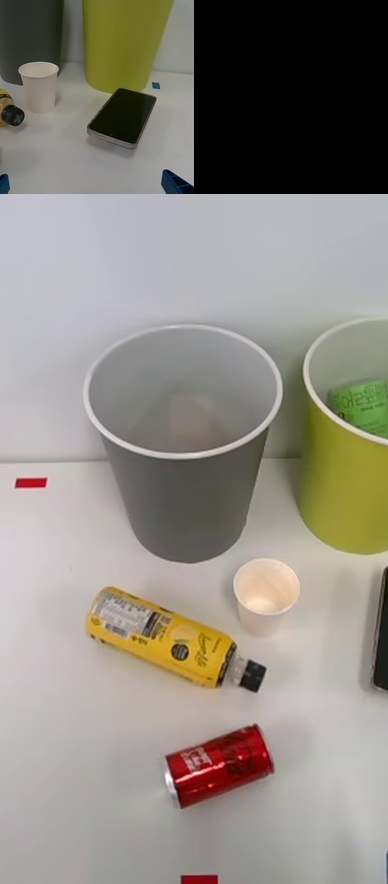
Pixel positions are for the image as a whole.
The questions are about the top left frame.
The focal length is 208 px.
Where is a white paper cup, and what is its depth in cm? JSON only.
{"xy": [39, 86], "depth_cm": 36.3}
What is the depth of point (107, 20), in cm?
39.1
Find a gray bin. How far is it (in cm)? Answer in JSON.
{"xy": [20, 23], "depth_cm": 41.3}
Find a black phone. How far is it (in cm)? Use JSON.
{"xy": [123, 116], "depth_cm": 34.2}
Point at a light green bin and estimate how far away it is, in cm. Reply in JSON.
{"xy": [126, 30], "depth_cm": 39.4}
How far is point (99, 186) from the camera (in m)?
0.273
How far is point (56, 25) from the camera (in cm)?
46.7
